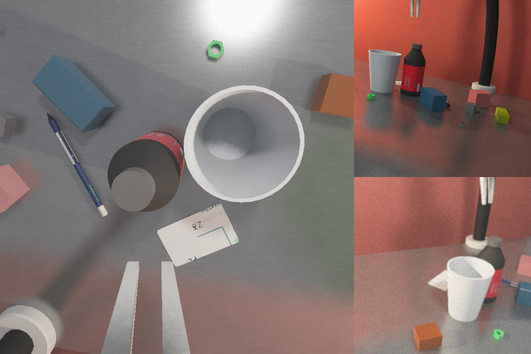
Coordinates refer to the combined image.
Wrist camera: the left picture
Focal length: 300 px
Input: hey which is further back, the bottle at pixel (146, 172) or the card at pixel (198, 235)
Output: The card, it's more distant.
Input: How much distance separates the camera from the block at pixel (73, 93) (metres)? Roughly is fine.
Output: It's 0.30m away.
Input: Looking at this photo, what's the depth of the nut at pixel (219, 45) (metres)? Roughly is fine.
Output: It's roughly 0.32m from the lens.
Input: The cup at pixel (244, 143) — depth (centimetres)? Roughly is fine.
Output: It's 34cm away.
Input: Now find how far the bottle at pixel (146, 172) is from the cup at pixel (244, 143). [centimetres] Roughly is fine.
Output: Close to 16cm.
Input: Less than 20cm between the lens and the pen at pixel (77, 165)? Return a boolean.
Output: false
